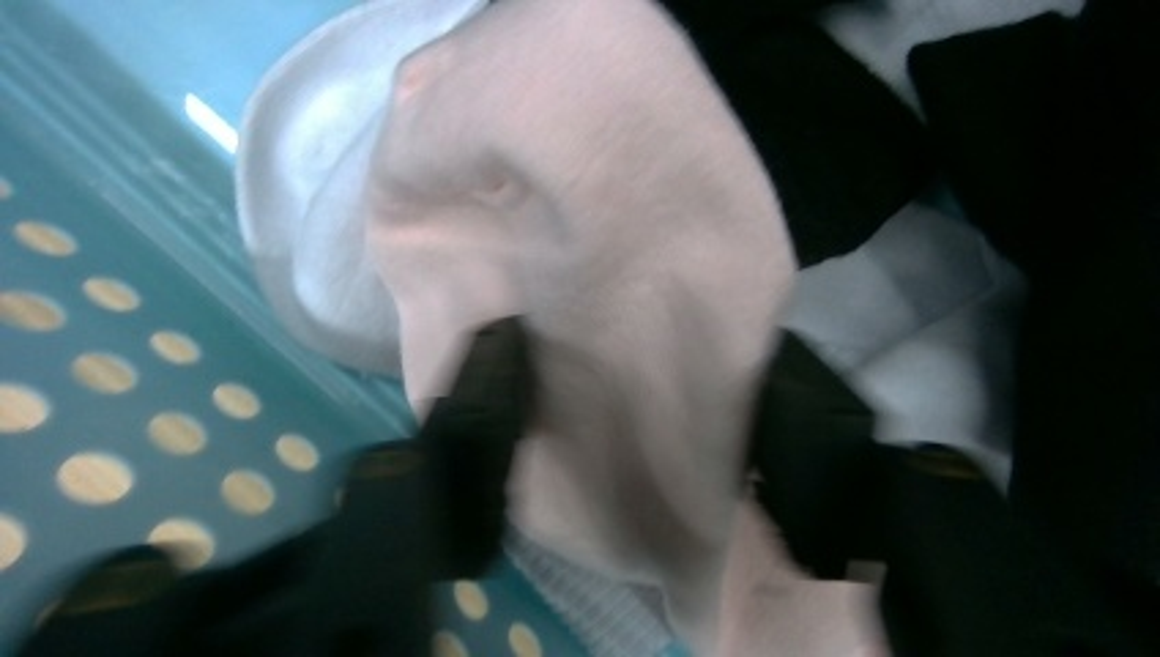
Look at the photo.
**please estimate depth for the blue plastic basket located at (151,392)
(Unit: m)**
0.101 m

